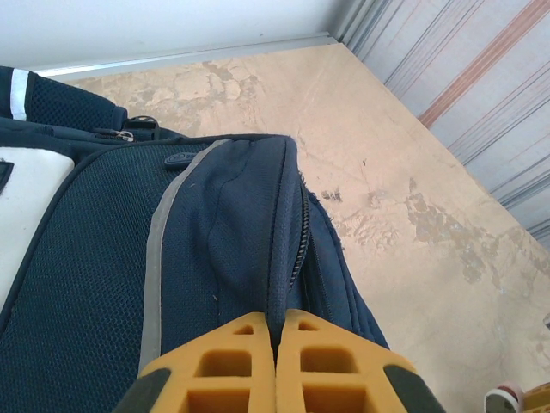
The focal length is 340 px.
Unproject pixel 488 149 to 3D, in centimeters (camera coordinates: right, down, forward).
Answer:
(41.2, -10.4, 62.9)

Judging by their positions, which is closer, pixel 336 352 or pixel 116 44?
pixel 336 352

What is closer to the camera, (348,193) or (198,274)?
(198,274)

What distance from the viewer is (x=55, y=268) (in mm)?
170

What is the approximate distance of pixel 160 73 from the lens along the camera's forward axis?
436 millimetres

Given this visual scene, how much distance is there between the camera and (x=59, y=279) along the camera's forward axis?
0.166 meters

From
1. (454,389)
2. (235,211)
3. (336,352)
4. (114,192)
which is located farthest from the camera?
(454,389)

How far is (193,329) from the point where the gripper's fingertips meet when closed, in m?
0.049

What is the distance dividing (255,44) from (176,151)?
457 mm

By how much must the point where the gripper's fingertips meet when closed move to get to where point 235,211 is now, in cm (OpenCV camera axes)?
(-1.6, -3.1, 4.6)

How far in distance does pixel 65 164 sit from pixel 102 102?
0.091 m

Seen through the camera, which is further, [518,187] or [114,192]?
[518,187]

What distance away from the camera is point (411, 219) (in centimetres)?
47.0

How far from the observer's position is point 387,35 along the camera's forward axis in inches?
26.80

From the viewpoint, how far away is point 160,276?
14.3cm

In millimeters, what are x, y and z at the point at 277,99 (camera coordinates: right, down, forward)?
(8, -157, 502)

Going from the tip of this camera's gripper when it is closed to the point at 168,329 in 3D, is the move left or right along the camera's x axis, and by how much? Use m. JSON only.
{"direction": "left", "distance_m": 0.042}

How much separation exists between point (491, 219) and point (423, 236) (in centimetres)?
17.5

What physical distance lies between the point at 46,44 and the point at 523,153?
756 millimetres

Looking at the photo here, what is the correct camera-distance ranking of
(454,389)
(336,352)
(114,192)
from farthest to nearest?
(454,389)
(114,192)
(336,352)

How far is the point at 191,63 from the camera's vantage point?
0.473m

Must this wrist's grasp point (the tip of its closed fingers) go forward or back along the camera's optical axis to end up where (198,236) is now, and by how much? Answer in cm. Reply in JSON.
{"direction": "forward", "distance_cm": 5.6}

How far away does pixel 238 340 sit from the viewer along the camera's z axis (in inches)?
2.91

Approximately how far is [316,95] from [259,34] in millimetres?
199

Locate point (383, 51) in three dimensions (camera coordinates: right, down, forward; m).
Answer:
(0.236, -0.321, 0.699)

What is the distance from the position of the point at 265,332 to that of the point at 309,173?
37.6 cm

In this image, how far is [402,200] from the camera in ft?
1.592
